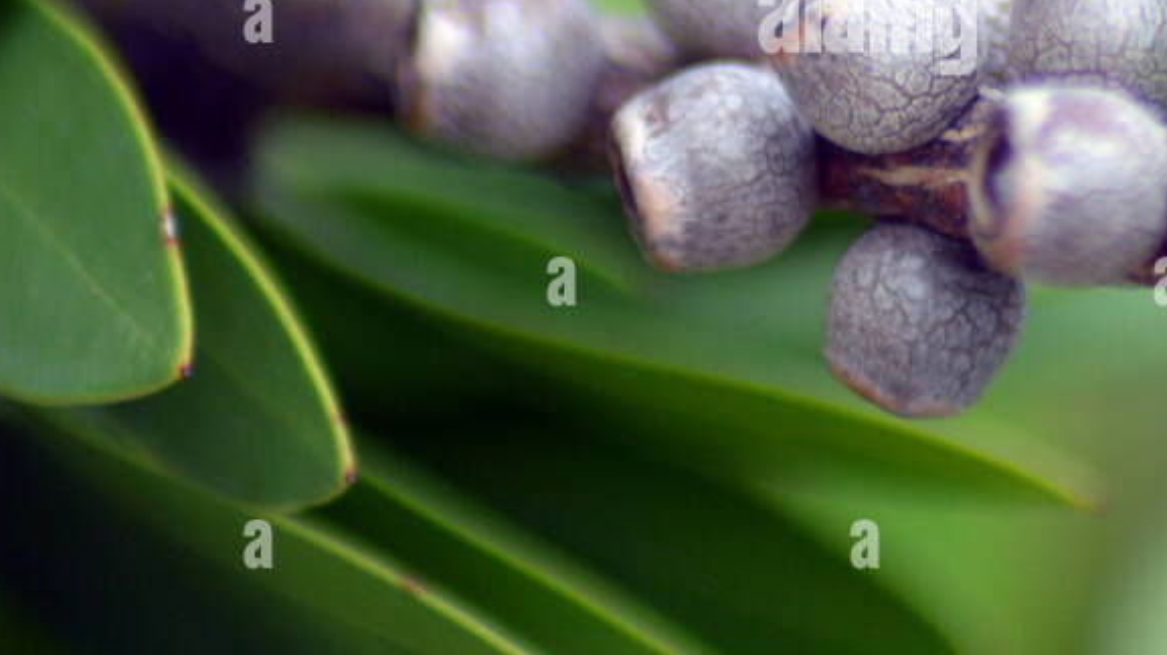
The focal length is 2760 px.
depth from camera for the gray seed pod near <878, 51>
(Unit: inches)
3
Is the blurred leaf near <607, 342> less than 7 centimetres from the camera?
no
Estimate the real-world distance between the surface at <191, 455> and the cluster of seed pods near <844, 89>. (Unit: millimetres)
24
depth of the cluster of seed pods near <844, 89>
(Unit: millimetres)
80
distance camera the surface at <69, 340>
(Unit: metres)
0.08
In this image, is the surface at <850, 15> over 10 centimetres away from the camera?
no
